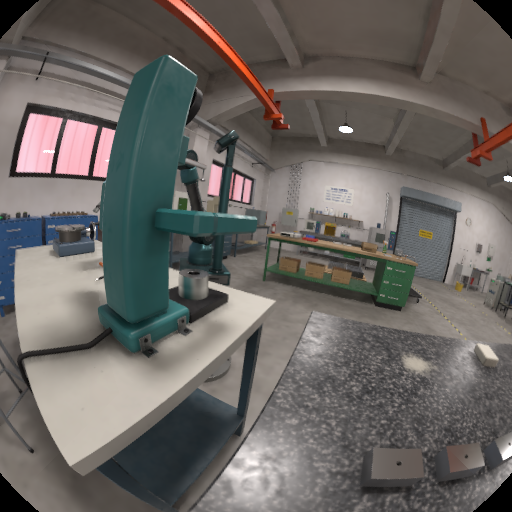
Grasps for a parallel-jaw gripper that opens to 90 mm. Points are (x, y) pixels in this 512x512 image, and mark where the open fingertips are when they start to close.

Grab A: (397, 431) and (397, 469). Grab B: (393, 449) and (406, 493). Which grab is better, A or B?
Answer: B

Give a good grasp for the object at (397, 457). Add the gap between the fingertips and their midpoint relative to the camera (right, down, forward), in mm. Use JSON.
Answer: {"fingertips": [[384, 497], [392, 447]], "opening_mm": 87, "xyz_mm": [173, 277, 108]}

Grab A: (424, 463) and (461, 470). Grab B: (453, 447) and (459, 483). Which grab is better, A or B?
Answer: B

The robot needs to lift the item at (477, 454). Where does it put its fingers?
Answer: [[434, 450], [452, 486]]

